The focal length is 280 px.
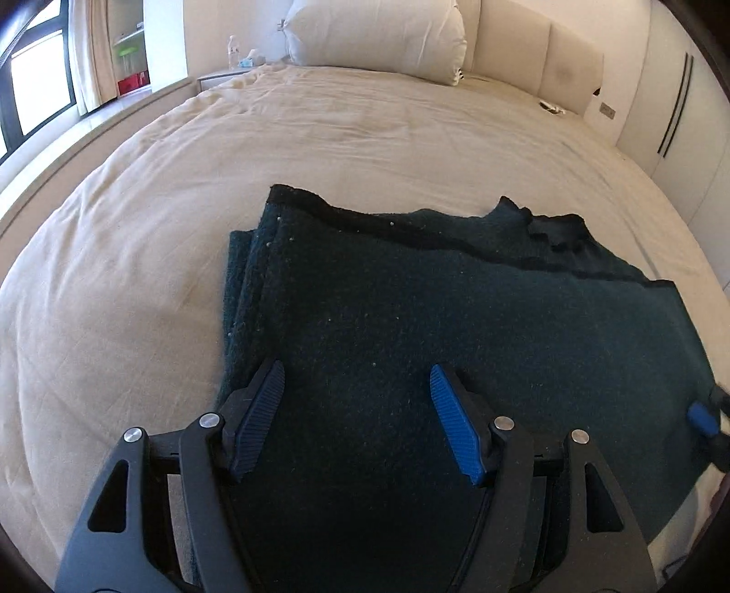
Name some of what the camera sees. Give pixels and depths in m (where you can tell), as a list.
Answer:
- dark teal knit garment [456,310]: 0.151 m
- cream bed sheet [136,273]: 0.161 m
- white pillow [374,36]
- water bottle [232,52]
- padded headboard [547,54]

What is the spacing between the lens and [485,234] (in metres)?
0.21

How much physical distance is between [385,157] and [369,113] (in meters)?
0.18

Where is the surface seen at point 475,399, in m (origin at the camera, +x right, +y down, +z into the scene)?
(0.042, 0.038, 0.090)

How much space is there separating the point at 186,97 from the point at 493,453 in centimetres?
193.1

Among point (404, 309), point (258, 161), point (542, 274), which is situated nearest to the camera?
point (404, 309)

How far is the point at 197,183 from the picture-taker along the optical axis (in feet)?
0.77

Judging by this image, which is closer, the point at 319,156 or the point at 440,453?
the point at 440,453

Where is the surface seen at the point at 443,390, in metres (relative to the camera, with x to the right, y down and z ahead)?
(0.034, 0.039, 0.104)

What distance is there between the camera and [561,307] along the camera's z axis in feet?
0.55

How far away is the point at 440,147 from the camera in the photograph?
33.9 cm

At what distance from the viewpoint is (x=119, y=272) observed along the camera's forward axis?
159mm

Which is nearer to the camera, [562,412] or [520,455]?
[520,455]

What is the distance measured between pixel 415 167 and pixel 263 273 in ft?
0.73

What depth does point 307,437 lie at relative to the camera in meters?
0.11

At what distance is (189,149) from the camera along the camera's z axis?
285 mm

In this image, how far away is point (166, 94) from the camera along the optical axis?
97.5cm

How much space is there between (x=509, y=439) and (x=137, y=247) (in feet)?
0.86
